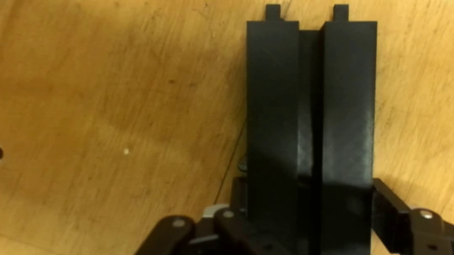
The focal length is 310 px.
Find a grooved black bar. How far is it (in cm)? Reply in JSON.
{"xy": [350, 36], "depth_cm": 14.8}
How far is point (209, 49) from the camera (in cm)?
16.3
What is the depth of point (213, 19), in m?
0.16
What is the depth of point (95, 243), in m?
0.17
